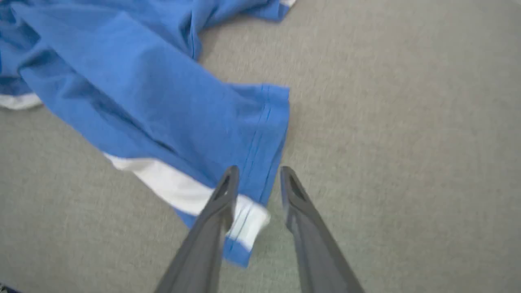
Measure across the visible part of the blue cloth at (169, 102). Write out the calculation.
Physical size ≈ 17.9 cm
Opposite edges: (43, 102), (287, 102)
Size in pixels = 287 − 43 = 244 px
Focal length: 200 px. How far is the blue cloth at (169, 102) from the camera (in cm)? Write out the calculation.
Distance from the camera = focal length × physical size ÷ size in pixels = 200 × 17.9 ÷ 244 = 14.7 cm
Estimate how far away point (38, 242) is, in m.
0.134
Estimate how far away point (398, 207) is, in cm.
14.0
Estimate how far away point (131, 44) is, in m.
0.137
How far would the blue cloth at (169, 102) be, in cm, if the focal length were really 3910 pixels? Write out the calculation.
Distance from the camera = focal length × physical size ÷ size in pixels = 3910 × 17.9 ÷ 244 = 286.8 cm
